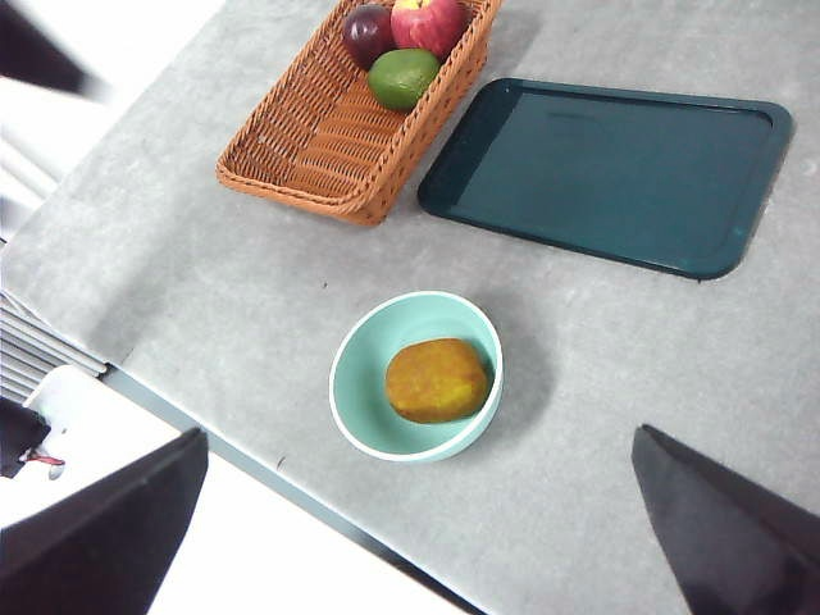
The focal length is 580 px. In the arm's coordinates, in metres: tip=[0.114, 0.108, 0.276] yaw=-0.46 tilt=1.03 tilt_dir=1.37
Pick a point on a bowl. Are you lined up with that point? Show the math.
Bowl: pixel (354, 396)
Where the gripper would land if lowered vertically: (599, 608)
Error right in the image ≈ -0.140 m
Error up in the image ≈ 0.131 m
Image right, in the arm's axes = (cos(yaw), sin(yaw)) = (cos(-0.46), sin(-0.46)) = (0.896, -0.444)
Image up, in the arm's axes = (-sin(yaw), cos(yaw)) = (0.444, 0.896)
Move = error right × image right + error up × image up = -0.140 × (0.896, -0.444) + 0.131 × (0.444, 0.896) = (-0.067, 0.180) m
Target = tip + move = (0.114, 0.108) + (-0.067, 0.180) = (0.047, 0.288) m
Distance to move = √((-0.067)² + 0.180²) = 0.192 m
Lined up (within 0.02 m)? 0.192 ≥ 0.02, so no
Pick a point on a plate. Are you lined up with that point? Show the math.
Plate: pixel (602, 172)
Where the gripper would land if lowered vertically: (599, 608)
Error right in the image ≈ 0.055 m
Error up in the image ≈ 0.308 m
Image right, in the arm's axes = (cos(yaw), sin(yaw)) = (cos(-0.46), sin(-0.46)) = (0.896, -0.444)
Image up, in the arm's axes = (-sin(yaw), cos(yaw)) = (0.444, 0.896)
Move = error right × image right + error up × image up = 0.055 × (0.896, -0.444) + 0.308 × (0.444, 0.896) = (0.186, 0.252) m
Target = tip + move = (0.114, 0.108) + (0.186, 0.252) = (0.300, 0.360) m
Distance to move = √(0.186² + 0.252²) = 0.313 m
Lined up (within 0.02 m)? 0.313 ≥ 0.02, so no
